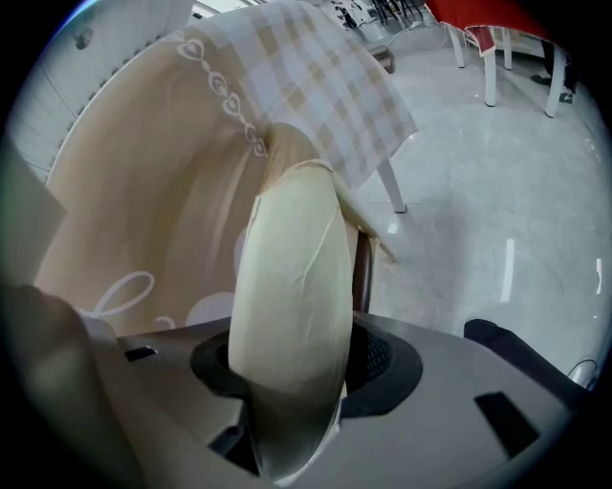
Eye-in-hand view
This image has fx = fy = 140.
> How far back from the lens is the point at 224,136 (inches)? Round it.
3 inches
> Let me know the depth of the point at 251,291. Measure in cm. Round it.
5 centimetres
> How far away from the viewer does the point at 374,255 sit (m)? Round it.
0.30 metres
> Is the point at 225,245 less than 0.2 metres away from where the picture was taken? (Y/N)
Y
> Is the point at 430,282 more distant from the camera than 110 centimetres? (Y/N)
N
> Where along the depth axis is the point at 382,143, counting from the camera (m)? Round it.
0.28 metres
